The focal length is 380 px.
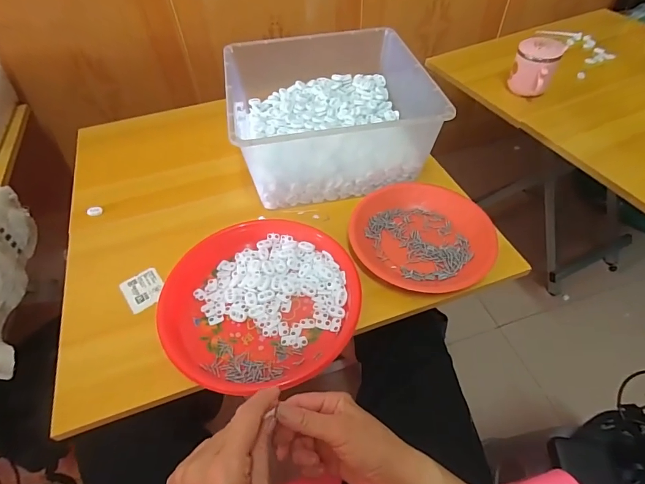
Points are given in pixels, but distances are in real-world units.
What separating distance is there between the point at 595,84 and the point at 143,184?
0.989 metres

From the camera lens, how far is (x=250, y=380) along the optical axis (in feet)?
1.372

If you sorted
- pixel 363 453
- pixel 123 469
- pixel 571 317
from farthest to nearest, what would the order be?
pixel 571 317 > pixel 123 469 > pixel 363 453

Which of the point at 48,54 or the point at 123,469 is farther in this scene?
the point at 48,54

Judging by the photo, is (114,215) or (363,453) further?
(114,215)

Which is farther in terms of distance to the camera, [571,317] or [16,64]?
[571,317]

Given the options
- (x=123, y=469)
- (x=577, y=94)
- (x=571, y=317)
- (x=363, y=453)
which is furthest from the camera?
(x=571, y=317)

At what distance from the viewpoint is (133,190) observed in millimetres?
638

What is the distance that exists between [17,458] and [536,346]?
1143 millimetres

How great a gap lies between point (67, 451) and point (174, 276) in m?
0.392

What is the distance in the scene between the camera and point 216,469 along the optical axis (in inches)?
10.57

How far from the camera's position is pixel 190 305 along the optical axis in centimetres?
48.3

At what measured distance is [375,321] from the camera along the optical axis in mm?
477

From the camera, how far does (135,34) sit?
80.6cm

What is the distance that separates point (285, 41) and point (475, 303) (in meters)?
0.761

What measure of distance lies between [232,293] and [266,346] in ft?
0.276

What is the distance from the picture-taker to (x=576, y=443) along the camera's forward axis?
516 mm

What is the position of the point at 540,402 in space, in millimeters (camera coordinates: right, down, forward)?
(484, 357, 851)

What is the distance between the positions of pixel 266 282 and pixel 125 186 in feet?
1.087

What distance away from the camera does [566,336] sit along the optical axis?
102.6 cm

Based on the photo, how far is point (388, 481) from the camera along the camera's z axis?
0.321m

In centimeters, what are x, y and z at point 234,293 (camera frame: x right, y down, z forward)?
(-11.2, 6.5, 48.5)

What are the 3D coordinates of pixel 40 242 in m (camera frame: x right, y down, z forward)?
(-0.664, 0.001, 0.900)
